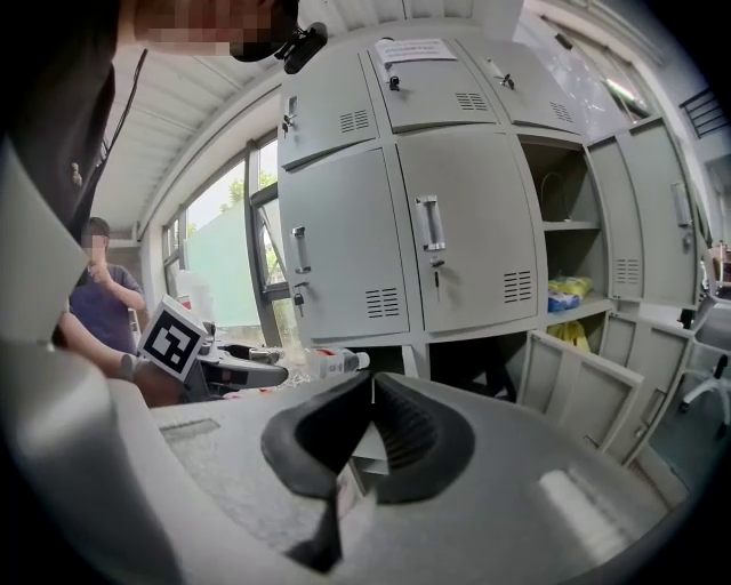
Determine whether the spot at pixel column 234, row 280 or the spot at pixel column 314, row 227 is closer to the camera.
The spot at pixel column 314, row 227
Estimate the true distance between the spot at pixel column 234, row 280 and the spot at pixel column 316, row 232. Answer in inches. Roughly is fine.
68 in
Tell me which of the spot at pixel column 480, row 249 and the spot at pixel column 316, row 232 sits nearer to the lens.
The spot at pixel column 480, row 249
Where along the depth axis is the spot at pixel column 284, row 166, counting from the camera, in inches? Roughly is fine.
15 in
What depth would a depth sensor at the camera report for the spot at pixel column 443, row 337, in inches? Roughly is fine.
14 in
